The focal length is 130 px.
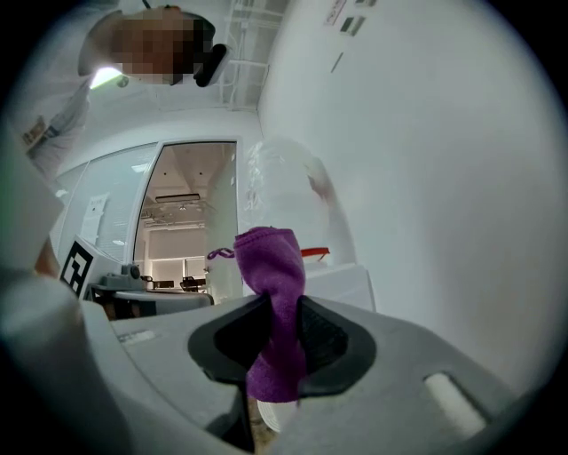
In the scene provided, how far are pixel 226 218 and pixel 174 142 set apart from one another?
1188 mm

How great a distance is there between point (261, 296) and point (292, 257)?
0.131 ft

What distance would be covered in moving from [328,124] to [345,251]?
16.64 inches

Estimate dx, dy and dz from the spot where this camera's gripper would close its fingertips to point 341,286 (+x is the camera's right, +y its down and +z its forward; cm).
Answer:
(12.9, 7.5, 15.4)

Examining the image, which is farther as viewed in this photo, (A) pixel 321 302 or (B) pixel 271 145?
(B) pixel 271 145

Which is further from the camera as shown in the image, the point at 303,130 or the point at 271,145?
the point at 303,130

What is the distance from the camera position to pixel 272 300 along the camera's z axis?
96 millimetres

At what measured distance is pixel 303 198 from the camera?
1.128 feet

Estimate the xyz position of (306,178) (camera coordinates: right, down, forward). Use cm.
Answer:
(6.6, -14.6, 38.5)

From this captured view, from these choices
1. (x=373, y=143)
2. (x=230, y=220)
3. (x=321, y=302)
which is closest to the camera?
(x=321, y=302)

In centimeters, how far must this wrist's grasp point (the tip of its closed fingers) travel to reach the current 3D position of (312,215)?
26.4

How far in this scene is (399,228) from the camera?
22.6 cm

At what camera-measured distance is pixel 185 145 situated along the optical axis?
1.27m

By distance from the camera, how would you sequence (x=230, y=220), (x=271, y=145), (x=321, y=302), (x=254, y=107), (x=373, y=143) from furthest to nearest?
1. (x=254, y=107)
2. (x=230, y=220)
3. (x=271, y=145)
4. (x=373, y=143)
5. (x=321, y=302)

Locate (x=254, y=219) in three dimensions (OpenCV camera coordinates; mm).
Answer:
(-72, -18, 312)

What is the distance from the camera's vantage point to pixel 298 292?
0.327 feet

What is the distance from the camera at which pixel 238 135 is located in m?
1.43

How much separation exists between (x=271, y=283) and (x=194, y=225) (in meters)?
5.35

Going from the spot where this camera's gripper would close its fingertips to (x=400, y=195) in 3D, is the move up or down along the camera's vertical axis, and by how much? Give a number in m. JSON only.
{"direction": "up", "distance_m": 0.116}

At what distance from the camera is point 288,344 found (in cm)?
8.9

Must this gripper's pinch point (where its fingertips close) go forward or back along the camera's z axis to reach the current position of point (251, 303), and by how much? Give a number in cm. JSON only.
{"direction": "back", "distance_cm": 2.1}

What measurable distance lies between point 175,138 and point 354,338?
209.3 cm

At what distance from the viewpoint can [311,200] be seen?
1.180 ft

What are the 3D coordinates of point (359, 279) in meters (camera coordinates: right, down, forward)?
(0.178, 0.124, 0.280)

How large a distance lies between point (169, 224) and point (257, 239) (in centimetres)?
563.5

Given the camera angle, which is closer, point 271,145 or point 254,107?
point 271,145

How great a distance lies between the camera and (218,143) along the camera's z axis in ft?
4.58
